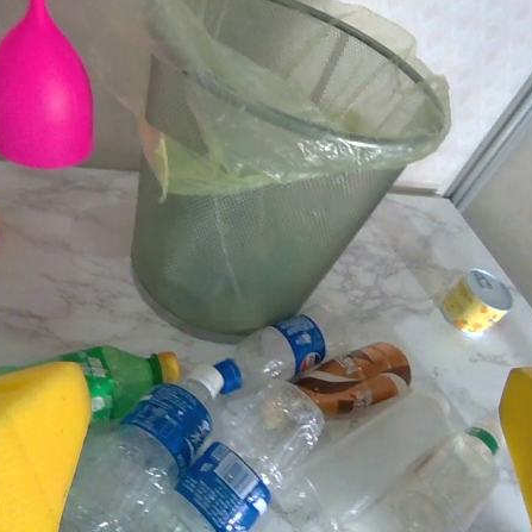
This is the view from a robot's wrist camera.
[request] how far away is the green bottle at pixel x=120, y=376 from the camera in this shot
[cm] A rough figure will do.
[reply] ~38 cm
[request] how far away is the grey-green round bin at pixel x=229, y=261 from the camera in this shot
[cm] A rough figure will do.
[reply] ~40 cm
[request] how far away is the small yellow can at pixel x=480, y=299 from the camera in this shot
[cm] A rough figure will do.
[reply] ~62 cm
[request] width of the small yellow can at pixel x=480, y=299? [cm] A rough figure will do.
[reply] ~9 cm
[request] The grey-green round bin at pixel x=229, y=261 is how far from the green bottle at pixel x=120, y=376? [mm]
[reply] ~128 mm
